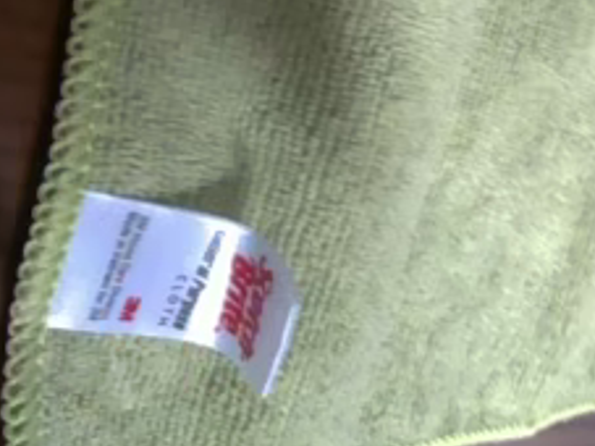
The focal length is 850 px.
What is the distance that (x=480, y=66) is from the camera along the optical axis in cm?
16.2

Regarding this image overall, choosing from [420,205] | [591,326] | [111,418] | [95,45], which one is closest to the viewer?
[95,45]

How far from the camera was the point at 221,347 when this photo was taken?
0.142 meters

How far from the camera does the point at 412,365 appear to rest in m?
0.185

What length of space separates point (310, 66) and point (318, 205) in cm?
2.6

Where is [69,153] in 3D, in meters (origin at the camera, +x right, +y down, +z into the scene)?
(-0.031, -0.009, 0.113)

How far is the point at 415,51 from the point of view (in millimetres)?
149

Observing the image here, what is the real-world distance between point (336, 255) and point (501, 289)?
5.7 centimetres

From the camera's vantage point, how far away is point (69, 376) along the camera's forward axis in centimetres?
12.8

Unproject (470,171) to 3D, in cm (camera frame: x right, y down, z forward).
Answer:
(3.5, -1.0, 17.3)

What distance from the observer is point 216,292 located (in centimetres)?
13.7

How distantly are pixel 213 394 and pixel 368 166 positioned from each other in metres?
0.049

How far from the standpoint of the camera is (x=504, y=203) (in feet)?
0.607

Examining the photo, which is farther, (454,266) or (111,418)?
(454,266)

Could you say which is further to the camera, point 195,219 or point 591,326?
point 591,326

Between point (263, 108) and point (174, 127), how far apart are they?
1.7cm

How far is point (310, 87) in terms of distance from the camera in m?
0.137

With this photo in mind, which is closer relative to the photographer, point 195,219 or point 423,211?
point 195,219

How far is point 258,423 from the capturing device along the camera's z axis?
156 millimetres

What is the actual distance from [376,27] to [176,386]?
69 mm

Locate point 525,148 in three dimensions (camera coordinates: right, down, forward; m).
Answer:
(0.048, -0.016, 0.182)

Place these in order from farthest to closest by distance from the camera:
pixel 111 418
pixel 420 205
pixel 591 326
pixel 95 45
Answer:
1. pixel 591 326
2. pixel 420 205
3. pixel 111 418
4. pixel 95 45

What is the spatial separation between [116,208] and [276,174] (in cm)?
3.0
